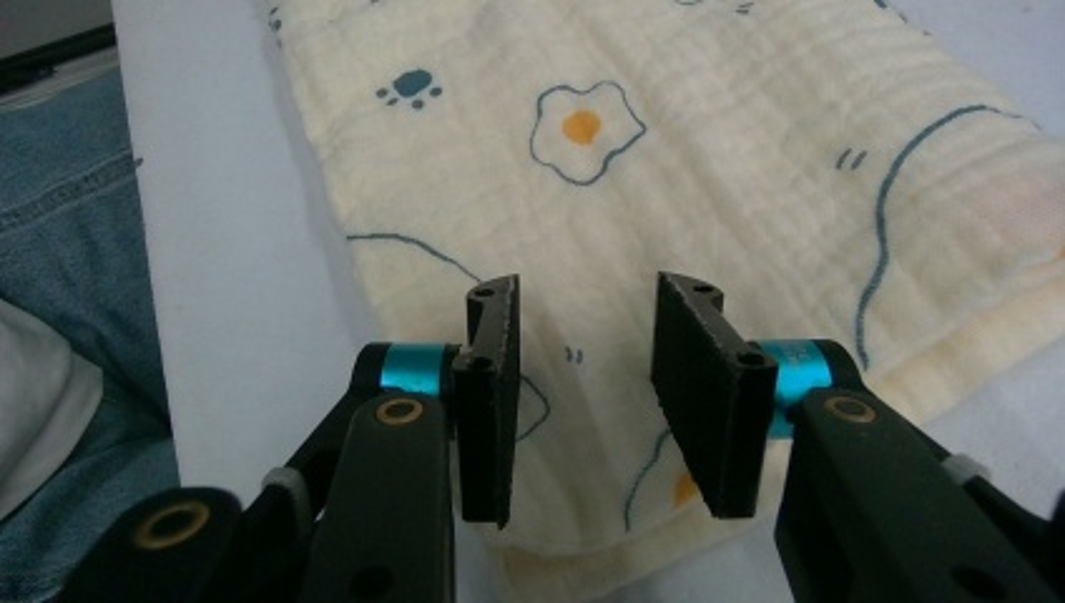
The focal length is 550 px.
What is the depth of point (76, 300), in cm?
26.3
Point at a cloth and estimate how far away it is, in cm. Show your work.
Position in the image: (757, 152)
Edge pixels: (381, 324), (948, 55)
Apparent span = √((948 − 381)² + (324 − 55)²) = 628 px
Actual span ≈ 15.5 cm
Distance from the camera = focal length × actual span / apparent span = 550 × 15.5 / 628 = 13.6 cm
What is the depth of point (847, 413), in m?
0.064
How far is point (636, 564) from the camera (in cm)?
9.7
